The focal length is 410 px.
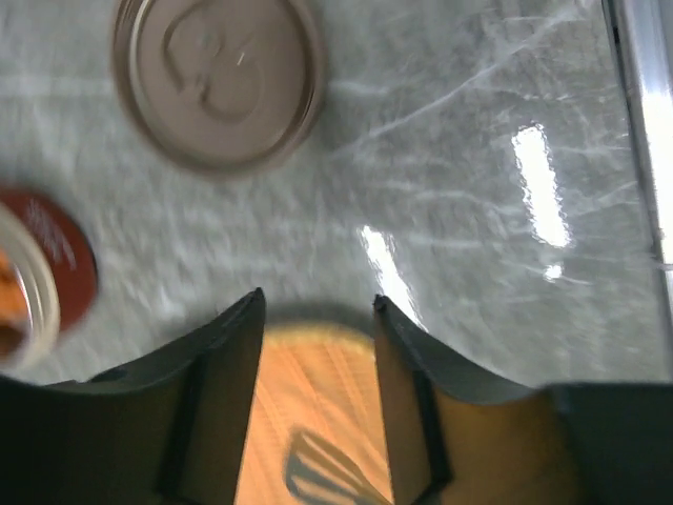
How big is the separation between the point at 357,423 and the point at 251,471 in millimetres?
98

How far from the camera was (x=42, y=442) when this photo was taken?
43 millimetres

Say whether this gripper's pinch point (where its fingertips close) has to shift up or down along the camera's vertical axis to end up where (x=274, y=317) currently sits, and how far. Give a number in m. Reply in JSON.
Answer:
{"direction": "down", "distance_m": 0.023}

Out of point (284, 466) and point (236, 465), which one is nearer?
point (236, 465)

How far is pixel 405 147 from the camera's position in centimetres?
22.3

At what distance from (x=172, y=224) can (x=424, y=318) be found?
170mm

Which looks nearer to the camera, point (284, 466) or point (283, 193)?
point (283, 193)

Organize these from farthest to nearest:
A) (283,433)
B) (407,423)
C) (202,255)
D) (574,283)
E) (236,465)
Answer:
(283,433) → (202,255) → (574,283) → (236,465) → (407,423)

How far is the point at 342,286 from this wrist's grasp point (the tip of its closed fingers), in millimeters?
107

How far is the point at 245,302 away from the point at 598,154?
19.1cm

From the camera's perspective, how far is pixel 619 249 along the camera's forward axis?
22.0 centimetres

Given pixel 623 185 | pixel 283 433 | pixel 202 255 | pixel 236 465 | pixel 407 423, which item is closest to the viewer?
pixel 407 423

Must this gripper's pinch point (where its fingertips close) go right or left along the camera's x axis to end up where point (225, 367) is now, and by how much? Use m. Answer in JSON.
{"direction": "left", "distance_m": 0.021}

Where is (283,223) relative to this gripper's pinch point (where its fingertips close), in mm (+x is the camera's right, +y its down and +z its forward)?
(-25, -37, 101)

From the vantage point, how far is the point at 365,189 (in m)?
0.234

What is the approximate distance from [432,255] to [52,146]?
25.0cm

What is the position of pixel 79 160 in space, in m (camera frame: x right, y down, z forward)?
(-0.164, -0.061, 0.261)

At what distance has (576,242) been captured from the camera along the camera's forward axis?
0.730 feet

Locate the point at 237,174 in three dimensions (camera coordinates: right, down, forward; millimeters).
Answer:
(-55, -46, 233)

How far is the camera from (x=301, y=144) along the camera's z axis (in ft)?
0.761

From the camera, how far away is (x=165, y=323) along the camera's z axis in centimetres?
29.0

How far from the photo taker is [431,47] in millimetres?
205

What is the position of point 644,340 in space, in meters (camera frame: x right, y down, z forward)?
(0.177, 0.049, 0.233)

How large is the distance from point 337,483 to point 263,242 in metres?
0.183

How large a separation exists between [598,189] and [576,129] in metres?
0.034

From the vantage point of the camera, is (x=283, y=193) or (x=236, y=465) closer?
(x=236, y=465)

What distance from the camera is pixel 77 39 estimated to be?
0.237 metres
